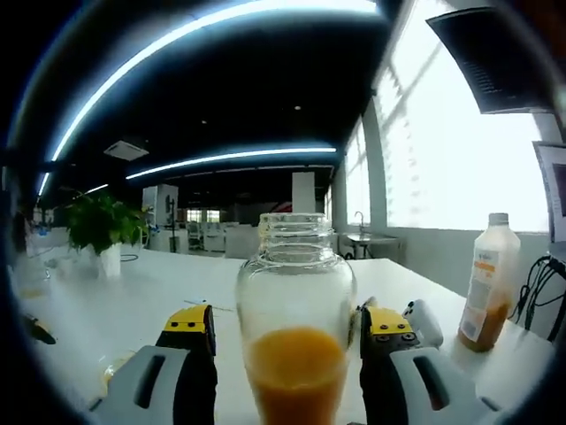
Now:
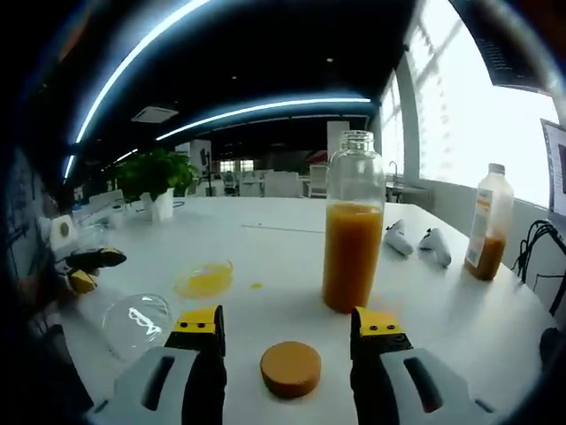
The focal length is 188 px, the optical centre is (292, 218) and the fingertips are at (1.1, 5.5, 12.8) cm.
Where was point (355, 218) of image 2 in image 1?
[295, 392]
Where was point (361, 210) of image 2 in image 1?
[304, 366]
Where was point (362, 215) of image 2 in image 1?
[304, 387]
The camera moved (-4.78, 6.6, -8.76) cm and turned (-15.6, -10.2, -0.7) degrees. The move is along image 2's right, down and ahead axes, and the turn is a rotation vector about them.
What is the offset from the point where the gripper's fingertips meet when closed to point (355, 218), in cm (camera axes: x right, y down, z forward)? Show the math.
Match in image 1: (295, 392)
Lens distortion: too large to triangulate
Estimated depth ≈ 17.4 cm
Right of the camera ≈ 6.2 cm
Down from the camera ≈ -0.1 cm
From the fingertips = (right, down, depth) - fingertips = (6.2, -0.1, 17.4) - (1.1, 5.5, 12.8) = (5.1, -5.6, 4.6) cm
Would the fingertips close on that exact spot? no
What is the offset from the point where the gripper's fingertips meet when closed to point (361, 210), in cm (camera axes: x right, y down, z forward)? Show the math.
Match in image 1: (304, 366)
Lens distortion: too large to triangulate
Estimated depth ≈ 17.4 cm
Right of the camera ≈ 6.7 cm
Down from the camera ≈ -0.8 cm
From the fingertips = (right, down, depth) - fingertips = (6.7, -0.8, 17.4) - (1.1, 5.5, 12.8) = (5.6, -6.3, 4.6) cm
Would the fingertips close on that exact spot? no
